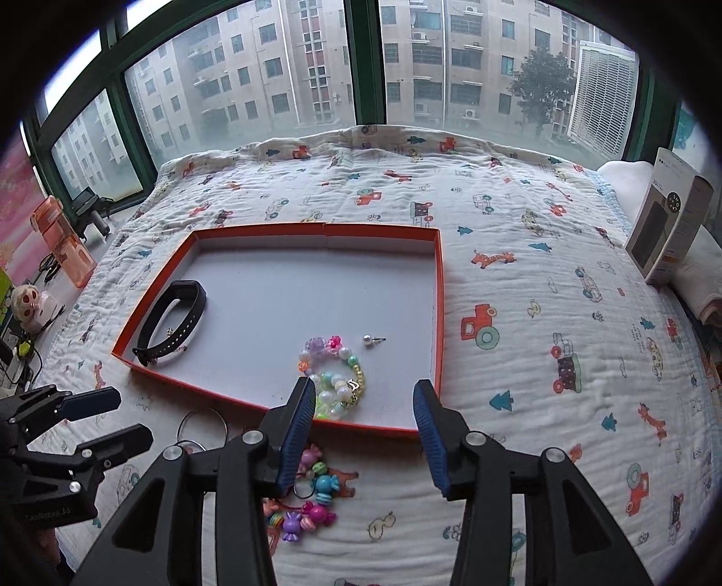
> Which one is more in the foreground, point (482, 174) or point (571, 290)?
Of point (482, 174) and point (571, 290), nearest the camera position is point (571, 290).
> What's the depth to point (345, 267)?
In this image, the depth of point (345, 267) is roughly 27.4 cm.
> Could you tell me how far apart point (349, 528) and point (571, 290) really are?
The distance from point (349, 528) to point (571, 290) is 29.7 cm.
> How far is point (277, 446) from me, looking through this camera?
From the lens, point (277, 446) is about 7.3 cm away.
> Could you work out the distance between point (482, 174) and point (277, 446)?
Point (482, 174) and point (277, 446) are 46.6 cm apart.
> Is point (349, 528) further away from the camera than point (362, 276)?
No
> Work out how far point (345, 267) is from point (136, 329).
The estimated distance from point (136, 329) to point (345, 267) is 24.3 cm.
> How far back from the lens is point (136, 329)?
From the viewpoint of this photo, point (136, 329) is 22.8 cm away.
